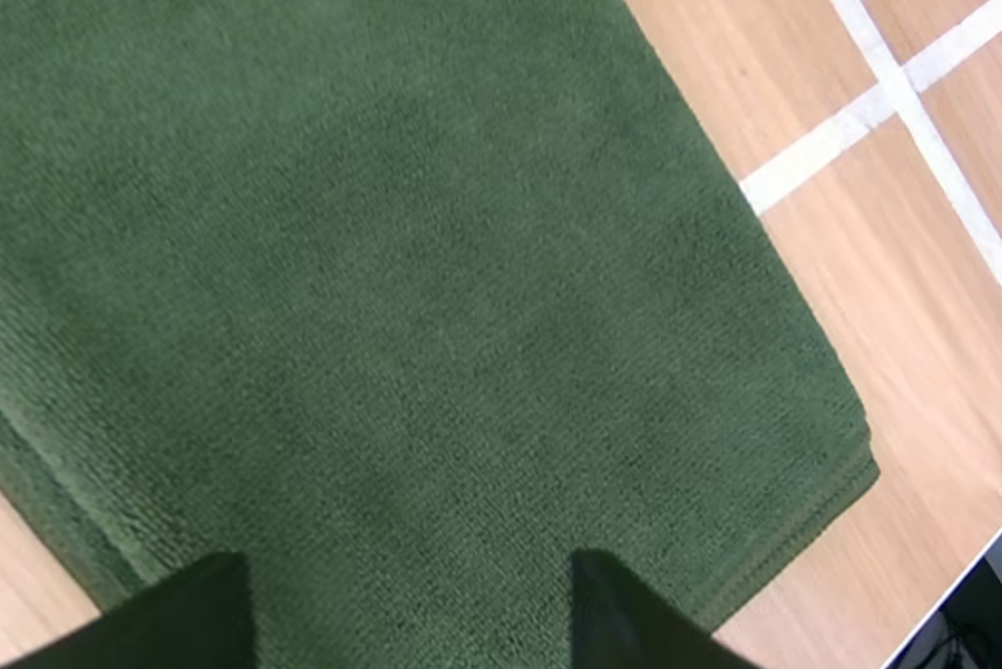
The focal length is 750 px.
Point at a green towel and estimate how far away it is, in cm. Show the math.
Position in the image: (338, 259)
Opposite edges: (33, 522), (646, 45)
Size in pixels = sqrt((646 - 33)**2 + (522 - 45)**2) = 777 px
Actual size ~ 19.6 cm
Distance from the camera = focal length * actual size / size in pixels = 750 * 19.6 / 777 = 18.9 cm
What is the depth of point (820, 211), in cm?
24.0
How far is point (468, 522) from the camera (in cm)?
18.4
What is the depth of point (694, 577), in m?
0.202
